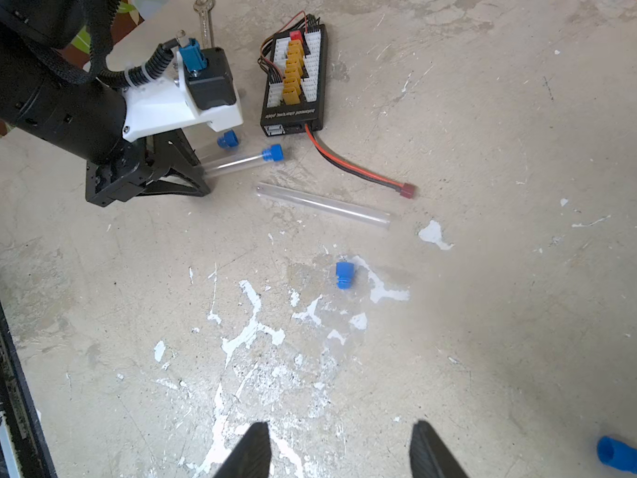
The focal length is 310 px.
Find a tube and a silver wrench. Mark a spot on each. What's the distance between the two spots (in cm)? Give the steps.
Tube: pixel (278, 194), depth: about 32.1 cm
Silver wrench: pixel (201, 5), depth: about 47.1 cm
Offset in the image plane: about 32.9 cm
Depth offset = 47.1 - 32.1 = 15.0 cm
Straight-line distance = sqrt(offset in the image plane^2 + depth offset^2) = sqrt(32.9^2 + 15.0^2) = 36.2 cm
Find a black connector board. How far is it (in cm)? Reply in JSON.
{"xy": [284, 118], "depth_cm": 34.1}
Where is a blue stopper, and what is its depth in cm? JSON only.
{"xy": [616, 454], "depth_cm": 19.3}
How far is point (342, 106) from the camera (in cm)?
35.2
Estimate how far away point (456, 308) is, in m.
0.255
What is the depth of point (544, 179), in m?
0.277
